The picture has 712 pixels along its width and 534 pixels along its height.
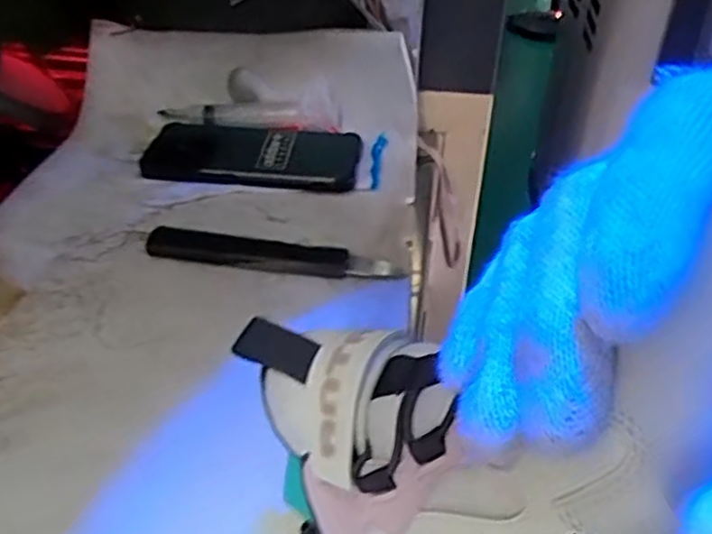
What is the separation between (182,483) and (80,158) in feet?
1.106

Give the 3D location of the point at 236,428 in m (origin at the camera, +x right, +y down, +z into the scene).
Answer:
(-0.059, 0.081, 0.355)

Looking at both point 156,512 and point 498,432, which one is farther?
point 156,512

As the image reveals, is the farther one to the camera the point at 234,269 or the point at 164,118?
the point at 164,118

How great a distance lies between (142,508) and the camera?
0.316 m

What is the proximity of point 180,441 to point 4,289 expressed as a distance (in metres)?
0.169

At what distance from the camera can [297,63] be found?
622 mm

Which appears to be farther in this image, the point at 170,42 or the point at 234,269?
the point at 170,42

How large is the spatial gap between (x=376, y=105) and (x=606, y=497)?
1.615 ft

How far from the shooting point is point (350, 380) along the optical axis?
0.742 ft

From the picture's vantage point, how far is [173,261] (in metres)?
0.466

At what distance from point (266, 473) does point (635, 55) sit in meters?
0.552

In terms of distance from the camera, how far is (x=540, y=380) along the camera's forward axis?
5.69 inches

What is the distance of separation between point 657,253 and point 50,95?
753 mm

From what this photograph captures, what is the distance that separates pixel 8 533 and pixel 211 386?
11.4cm

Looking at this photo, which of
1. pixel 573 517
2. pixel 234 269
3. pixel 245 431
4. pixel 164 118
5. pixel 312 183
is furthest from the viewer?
pixel 164 118

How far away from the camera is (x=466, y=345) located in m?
0.187

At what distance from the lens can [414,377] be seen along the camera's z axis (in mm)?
214

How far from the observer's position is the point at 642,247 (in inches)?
5.00

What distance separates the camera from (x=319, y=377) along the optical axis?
233mm

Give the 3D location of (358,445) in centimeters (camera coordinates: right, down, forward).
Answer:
(0.1, 5.5, 22.2)

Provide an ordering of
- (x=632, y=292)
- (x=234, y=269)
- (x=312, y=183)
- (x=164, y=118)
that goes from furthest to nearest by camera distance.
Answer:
(x=164, y=118), (x=312, y=183), (x=234, y=269), (x=632, y=292)

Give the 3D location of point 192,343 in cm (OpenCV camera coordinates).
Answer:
(-9.3, 4.3, 40.6)
